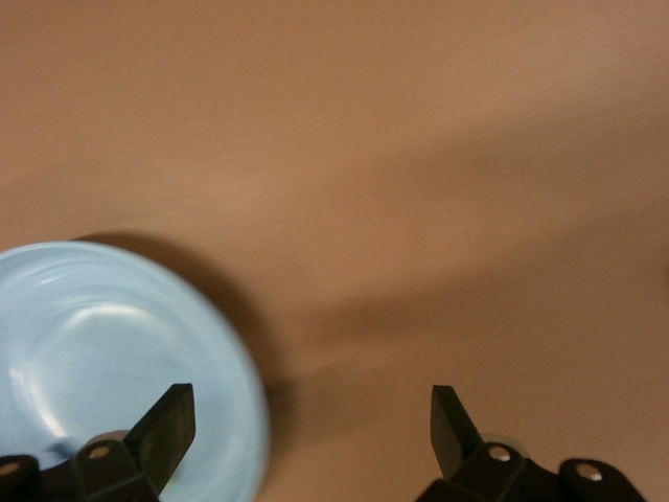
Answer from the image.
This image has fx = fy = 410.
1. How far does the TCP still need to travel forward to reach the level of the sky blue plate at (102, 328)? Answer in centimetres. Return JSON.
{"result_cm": 7.1}
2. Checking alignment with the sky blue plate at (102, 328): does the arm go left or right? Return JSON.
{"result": "left"}
